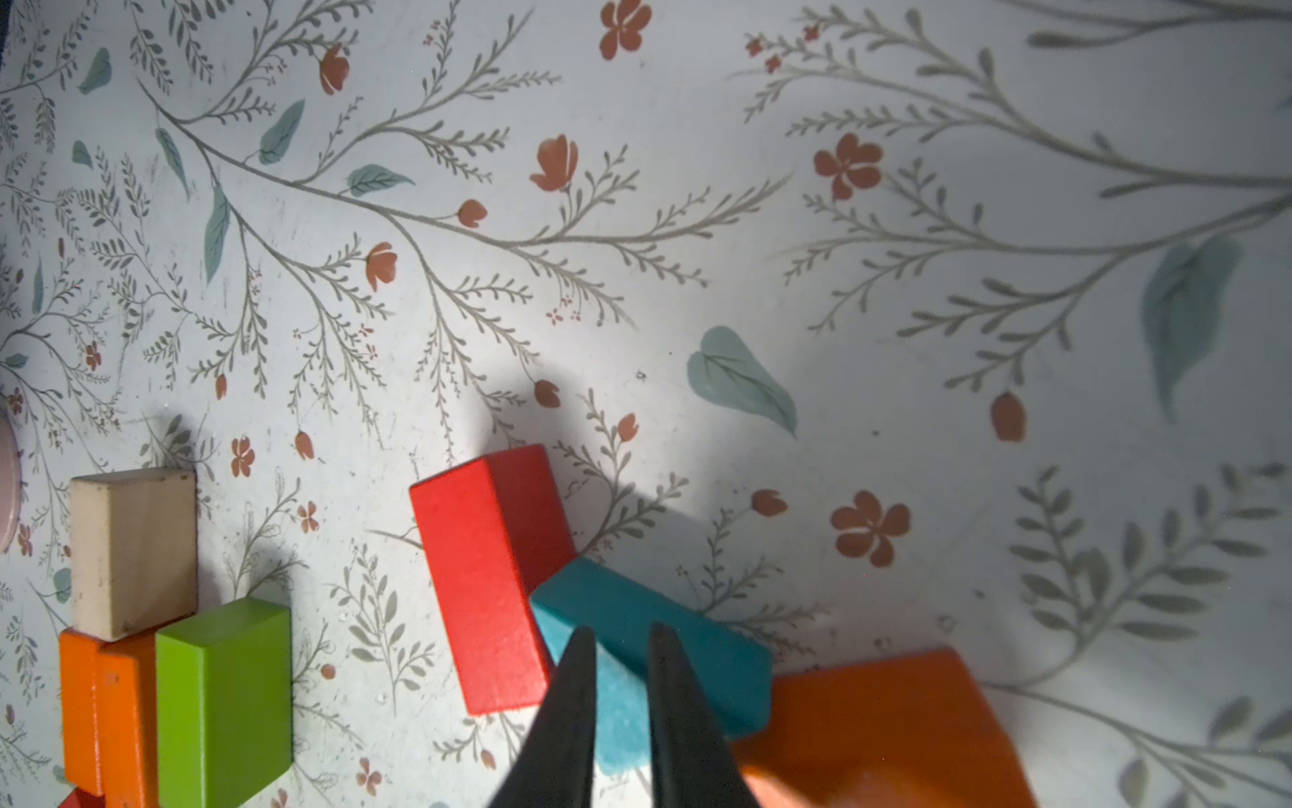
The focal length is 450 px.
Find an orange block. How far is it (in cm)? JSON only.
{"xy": [885, 733], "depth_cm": 8.8}
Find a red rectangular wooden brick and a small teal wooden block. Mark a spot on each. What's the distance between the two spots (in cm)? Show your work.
Red rectangular wooden brick: pixel (491, 514), depth ≈ 11.2 cm
Small teal wooden block: pixel (589, 596), depth ≈ 11.6 cm
Difference in the image plane ≈ 3.1 cm
Depth difference = 11.6 - 11.2 = 0.4 cm
Straight-line distance = √(difference in the image plane² + depth difference²) = √(3.1² + 0.4²) = 3.1 cm
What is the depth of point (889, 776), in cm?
8.1
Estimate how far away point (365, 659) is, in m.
0.168
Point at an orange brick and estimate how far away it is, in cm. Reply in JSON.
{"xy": [128, 660], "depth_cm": 17.2}
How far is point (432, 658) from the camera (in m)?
0.156
